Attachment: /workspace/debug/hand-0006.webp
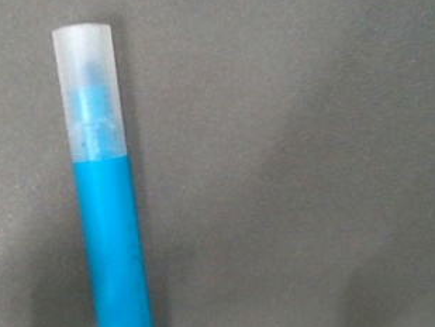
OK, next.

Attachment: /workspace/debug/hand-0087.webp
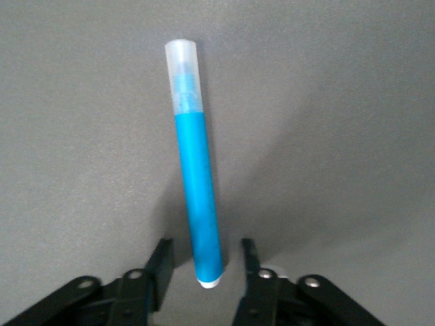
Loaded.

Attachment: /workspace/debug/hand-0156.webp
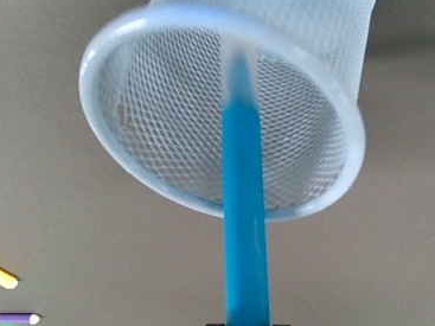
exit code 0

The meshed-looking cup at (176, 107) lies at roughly 7.1 inches from the camera.
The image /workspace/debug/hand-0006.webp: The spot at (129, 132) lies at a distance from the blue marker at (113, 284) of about 1.7 inches.
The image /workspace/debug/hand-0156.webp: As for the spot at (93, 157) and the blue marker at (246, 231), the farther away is the spot at (93, 157).
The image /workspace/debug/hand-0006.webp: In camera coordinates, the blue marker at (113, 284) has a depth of 5.8 inches.
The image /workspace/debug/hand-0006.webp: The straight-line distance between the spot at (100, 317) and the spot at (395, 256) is 3.5 inches.
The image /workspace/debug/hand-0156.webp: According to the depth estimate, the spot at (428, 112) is 9.1 inches from the camera.
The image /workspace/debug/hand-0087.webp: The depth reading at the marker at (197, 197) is 5.4 inches.
